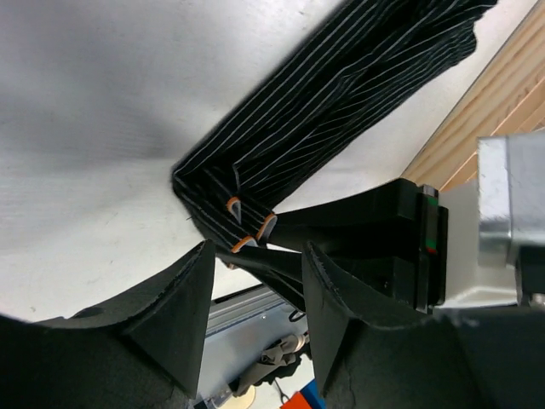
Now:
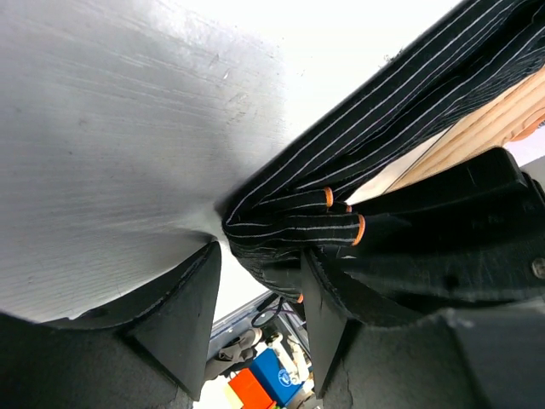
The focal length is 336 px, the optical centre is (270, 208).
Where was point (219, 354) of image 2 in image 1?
[261, 357]
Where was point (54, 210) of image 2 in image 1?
[62, 47]
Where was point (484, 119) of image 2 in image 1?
[495, 80]
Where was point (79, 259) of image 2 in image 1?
[87, 112]
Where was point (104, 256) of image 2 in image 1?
[106, 119]
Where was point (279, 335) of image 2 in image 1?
hidden
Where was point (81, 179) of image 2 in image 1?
[77, 22]
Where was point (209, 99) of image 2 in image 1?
out of view
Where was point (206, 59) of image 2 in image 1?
out of view
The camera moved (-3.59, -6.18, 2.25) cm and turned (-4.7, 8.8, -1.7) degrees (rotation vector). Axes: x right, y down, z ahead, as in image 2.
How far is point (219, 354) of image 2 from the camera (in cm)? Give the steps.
Match in image 1: (261, 357)
Lens distortion: small
Without the rotation = (261, 357) rotated by (4.7, -8.8, 1.7) degrees = (206, 326)
Parallax in y = 326 - 354 = -28 px
Pixels from centre = 326 - 208 = 118 px
Depth = (focal length × move down - pixels from centre × move ahead) / parallax = (336 × (-6.18) - 118 × 2.25) / (-28) = (-2076.48 - 265.5) / (-28) = -2341.98 / (-28) = 83.6 cm
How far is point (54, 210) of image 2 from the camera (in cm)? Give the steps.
Match in image 1: (62, 47)
Lens distortion: small
Without the rotation = (62, 47) rotated by (4.7, -8.8, 1.7) degrees = (-24, -19)
Parallax in y = -19 - 210 = -229 px
Pixels from centre = -19 - 208 = -227 px
Depth = (focal length × move down - pixels from centre × move ahead) / parallax = (336 × (-6.18) - (-227) × 2.25) / (-229) = (-2076.48 - (-510.75)) / (-229) = -1565.73 / (-229) = 6.8 cm
